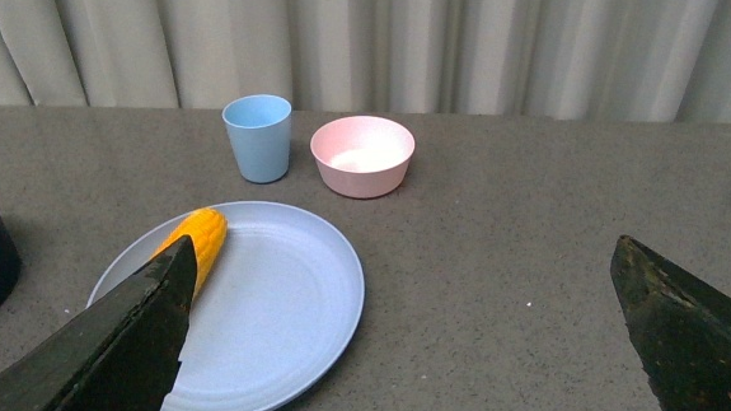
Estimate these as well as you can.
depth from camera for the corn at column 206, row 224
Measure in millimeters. ~467 millimeters.
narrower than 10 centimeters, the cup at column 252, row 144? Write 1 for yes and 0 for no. 1
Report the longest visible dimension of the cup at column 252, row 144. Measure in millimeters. ~105 millimeters.
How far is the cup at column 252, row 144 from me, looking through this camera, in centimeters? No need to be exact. ~56 centimeters.
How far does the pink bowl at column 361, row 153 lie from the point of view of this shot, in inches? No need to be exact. ~25 inches.
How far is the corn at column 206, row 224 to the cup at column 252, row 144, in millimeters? ~117 millimeters.
